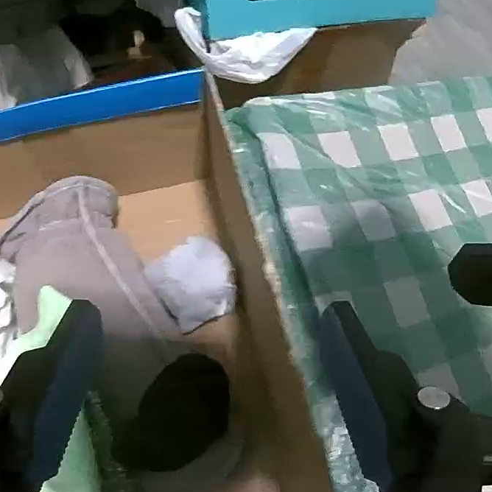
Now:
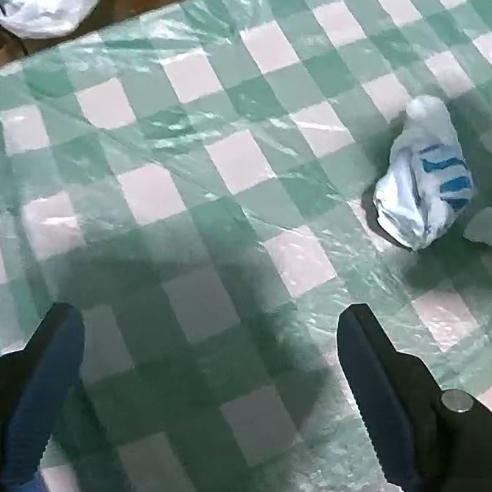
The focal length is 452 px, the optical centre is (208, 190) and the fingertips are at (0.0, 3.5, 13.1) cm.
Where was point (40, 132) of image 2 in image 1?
[292, 156]
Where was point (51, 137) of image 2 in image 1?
[301, 162]
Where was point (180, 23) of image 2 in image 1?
[391, 100]
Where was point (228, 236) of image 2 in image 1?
[426, 258]
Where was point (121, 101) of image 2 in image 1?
[350, 148]
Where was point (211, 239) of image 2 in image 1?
[415, 258]
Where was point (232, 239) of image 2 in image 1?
[428, 261]
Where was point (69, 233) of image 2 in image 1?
[322, 236]
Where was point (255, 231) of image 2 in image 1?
[441, 259]
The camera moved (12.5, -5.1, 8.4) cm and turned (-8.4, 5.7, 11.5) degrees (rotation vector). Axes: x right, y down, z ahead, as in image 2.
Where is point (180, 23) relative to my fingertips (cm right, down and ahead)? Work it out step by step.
Same point in image 1: (391, 100)
Lens distortion: too large to triangulate
Estimated depth ≈ 29.7 cm
Right of the camera ≈ -2.0 cm
Down from the camera ≈ -11.6 cm
From the fingertips = (right, down, depth) - fingertips = (-2.0, -11.6, 29.7) - (0.0, 3.5, 13.1) = (-2.0, -15.1, 16.6) cm
Is that point where the fingertips would close? no
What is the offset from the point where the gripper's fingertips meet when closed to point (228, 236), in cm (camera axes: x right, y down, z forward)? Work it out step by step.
Same point in image 1: (426, 258)
Lens distortion: too large to triangulate
Estimated depth ≈ 24.8 cm
Right of the camera = (x - centre x) * depth / focal length = (228 - 208) * 24.8 / 452 = 1.1 cm
Down from the camera = (y - centre y) * depth / focal length = (236 - 190) * 24.8 / 452 = 2.5 cm
From the fingertips = (right, down, depth) - fingertips = (1.1, 2.5, 24.8) - (0.0, 3.5, 13.1) = (1.1, -1.0, 11.7) cm
Is that point where the fingertips would close? no
